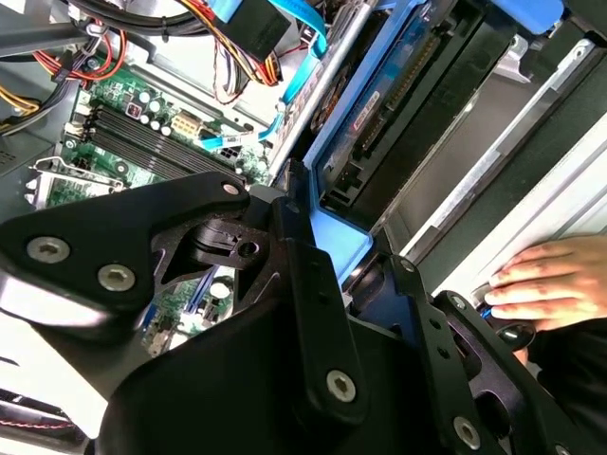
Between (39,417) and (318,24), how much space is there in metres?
0.34

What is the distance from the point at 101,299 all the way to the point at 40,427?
308 mm

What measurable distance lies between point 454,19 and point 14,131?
1.116 feet

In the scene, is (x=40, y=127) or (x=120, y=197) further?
(x=40, y=127)

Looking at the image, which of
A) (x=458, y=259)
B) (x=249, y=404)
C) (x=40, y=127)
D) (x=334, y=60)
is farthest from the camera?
(x=40, y=127)

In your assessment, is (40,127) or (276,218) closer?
(276,218)

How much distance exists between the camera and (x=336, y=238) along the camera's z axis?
137 mm

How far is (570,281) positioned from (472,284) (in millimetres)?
94

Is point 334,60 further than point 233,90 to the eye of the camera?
No

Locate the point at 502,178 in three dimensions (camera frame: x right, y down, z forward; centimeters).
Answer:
(9.0, -2.1, 16.9)

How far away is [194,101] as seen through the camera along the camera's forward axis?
30.9 centimetres

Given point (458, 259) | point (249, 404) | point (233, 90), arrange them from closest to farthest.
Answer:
1. point (249, 404)
2. point (458, 259)
3. point (233, 90)

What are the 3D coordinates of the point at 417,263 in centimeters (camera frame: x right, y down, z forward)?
(5.9, 1.9, 19.3)

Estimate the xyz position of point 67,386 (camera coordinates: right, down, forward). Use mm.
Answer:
(-39, 27, 61)

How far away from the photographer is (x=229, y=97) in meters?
0.30

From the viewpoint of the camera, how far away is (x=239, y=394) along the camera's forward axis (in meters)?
0.06

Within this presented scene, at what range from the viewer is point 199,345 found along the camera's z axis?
0.07m

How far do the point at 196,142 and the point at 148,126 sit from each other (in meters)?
0.04

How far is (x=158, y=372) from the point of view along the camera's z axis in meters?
0.06

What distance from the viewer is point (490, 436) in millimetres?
69

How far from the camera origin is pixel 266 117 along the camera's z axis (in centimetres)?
32.0

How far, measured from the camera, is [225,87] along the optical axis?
0.29m

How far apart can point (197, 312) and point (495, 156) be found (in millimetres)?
341
